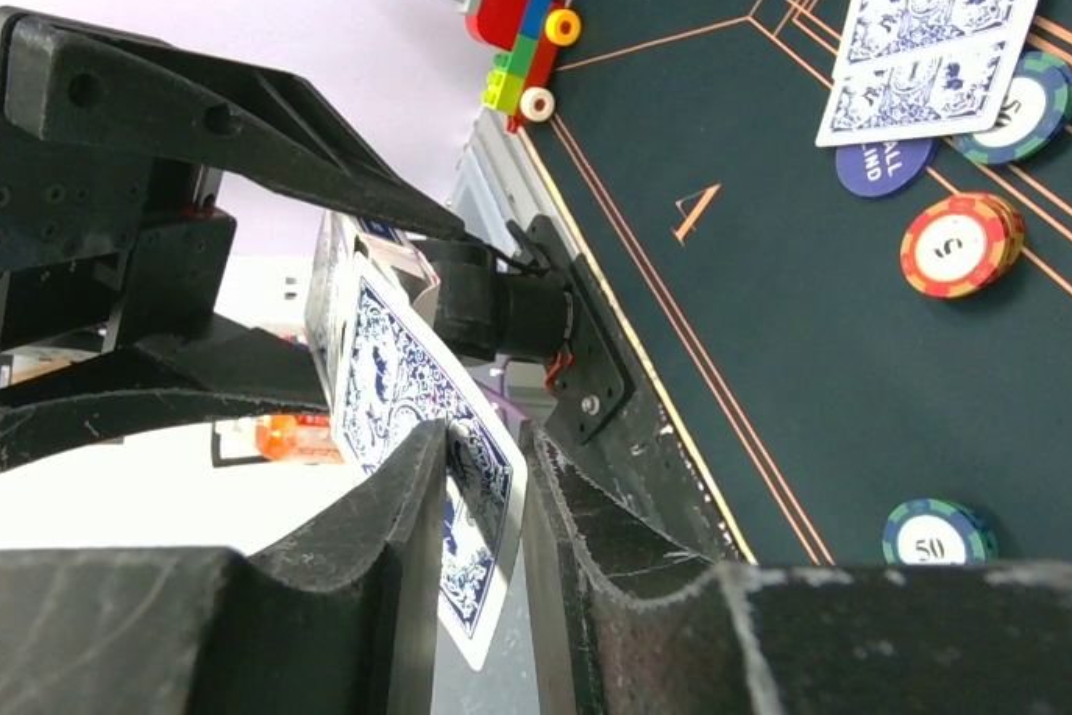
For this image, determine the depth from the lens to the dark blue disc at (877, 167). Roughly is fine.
Approximately 31 cm

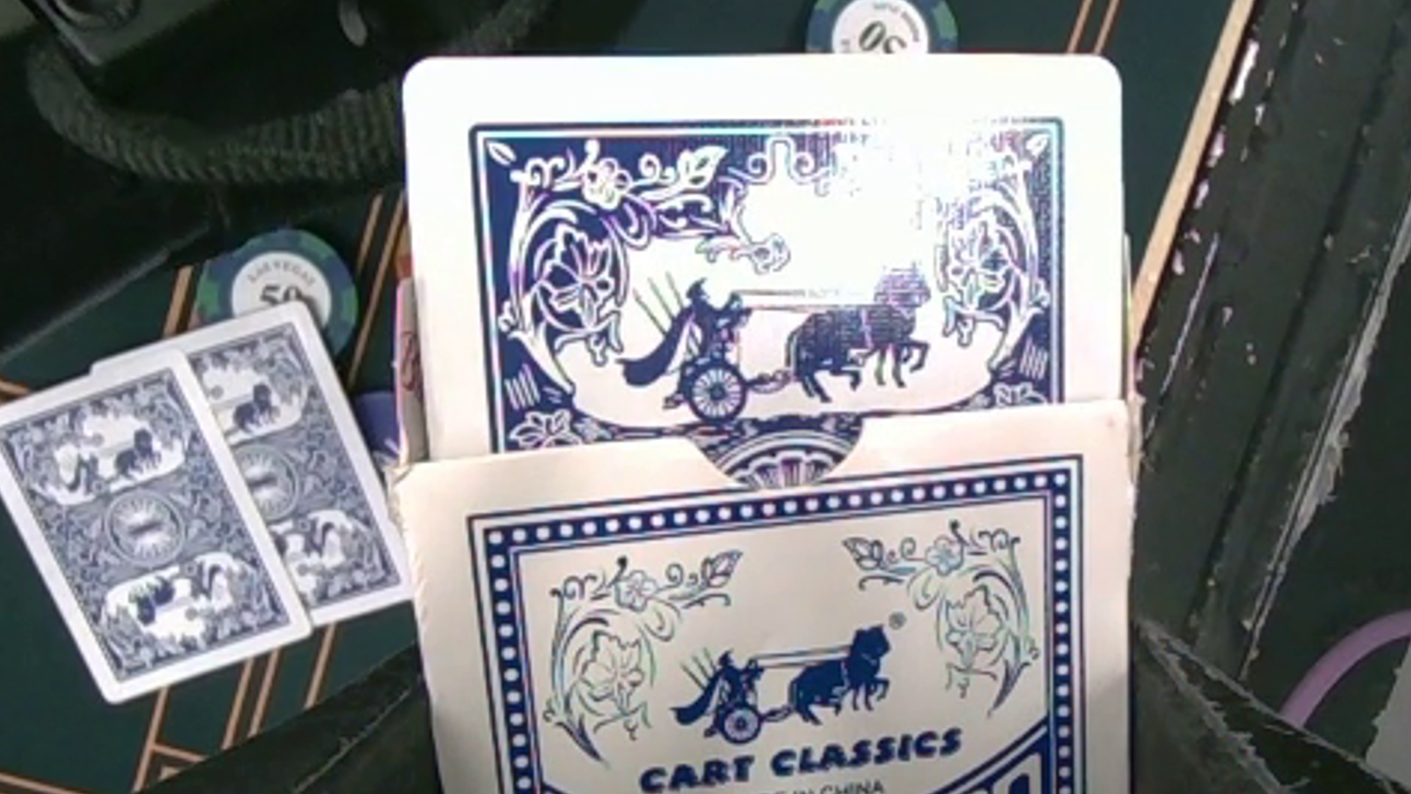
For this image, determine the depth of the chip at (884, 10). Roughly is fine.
Approximately 34 cm

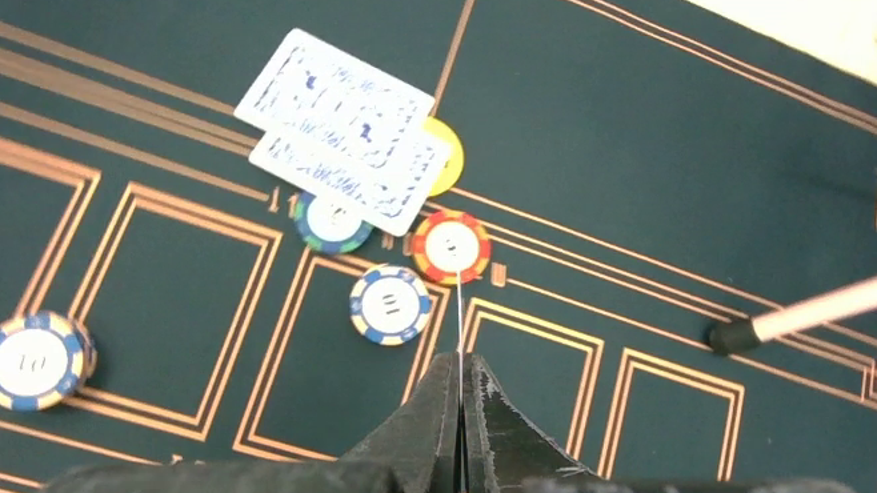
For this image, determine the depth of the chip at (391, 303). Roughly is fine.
Approximately 29 cm

